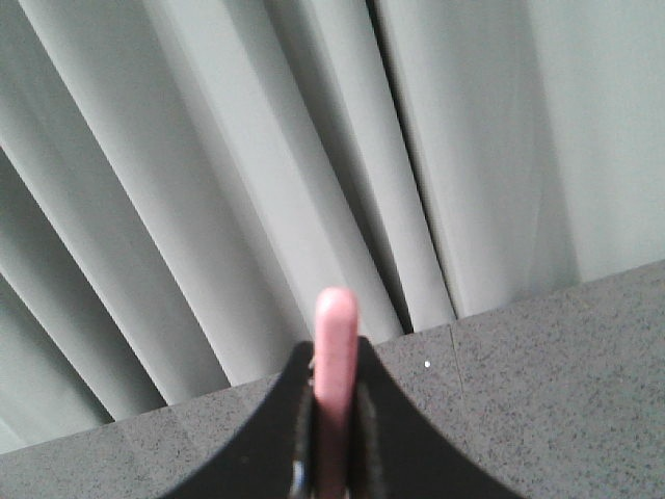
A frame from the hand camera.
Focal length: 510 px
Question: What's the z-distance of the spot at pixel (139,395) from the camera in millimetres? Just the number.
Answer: 572

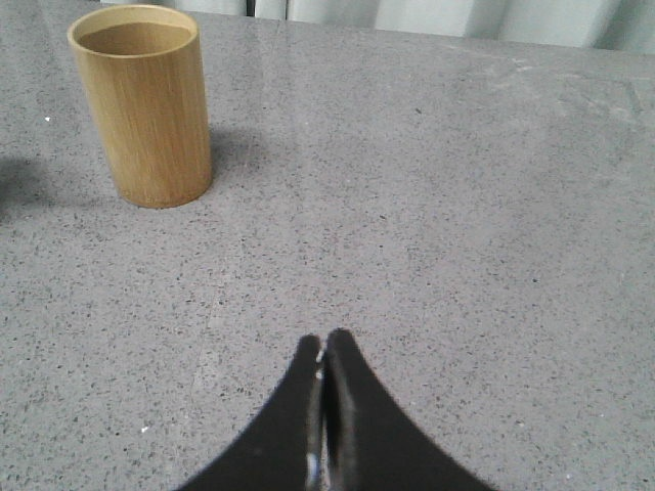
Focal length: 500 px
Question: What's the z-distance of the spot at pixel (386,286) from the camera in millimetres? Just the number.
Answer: 366

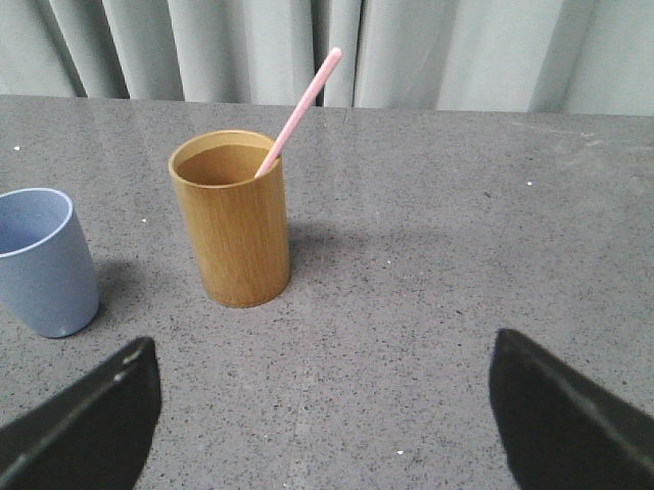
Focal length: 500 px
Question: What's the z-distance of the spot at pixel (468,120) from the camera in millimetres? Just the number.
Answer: 661

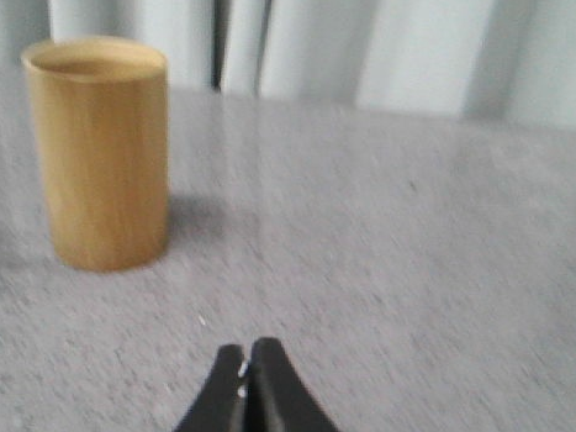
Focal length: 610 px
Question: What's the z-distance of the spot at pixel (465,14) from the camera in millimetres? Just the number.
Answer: 652

